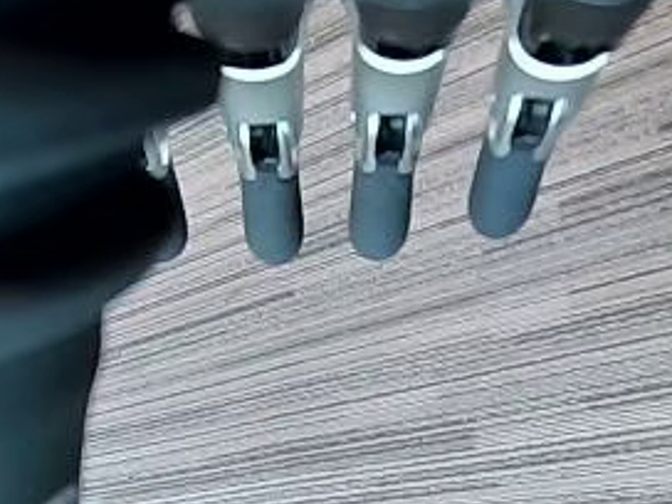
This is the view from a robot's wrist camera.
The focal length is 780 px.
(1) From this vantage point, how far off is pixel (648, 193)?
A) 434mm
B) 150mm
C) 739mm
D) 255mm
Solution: C
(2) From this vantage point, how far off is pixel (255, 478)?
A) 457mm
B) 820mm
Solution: B
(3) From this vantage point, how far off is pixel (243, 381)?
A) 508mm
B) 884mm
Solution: B
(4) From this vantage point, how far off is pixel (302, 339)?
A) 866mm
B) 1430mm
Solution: A
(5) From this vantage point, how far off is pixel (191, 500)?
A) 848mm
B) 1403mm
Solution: A
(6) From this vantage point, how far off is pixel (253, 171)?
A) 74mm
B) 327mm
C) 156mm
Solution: C
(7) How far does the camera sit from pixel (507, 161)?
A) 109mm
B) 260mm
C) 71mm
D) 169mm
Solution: D
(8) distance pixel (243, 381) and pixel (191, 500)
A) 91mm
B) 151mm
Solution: B
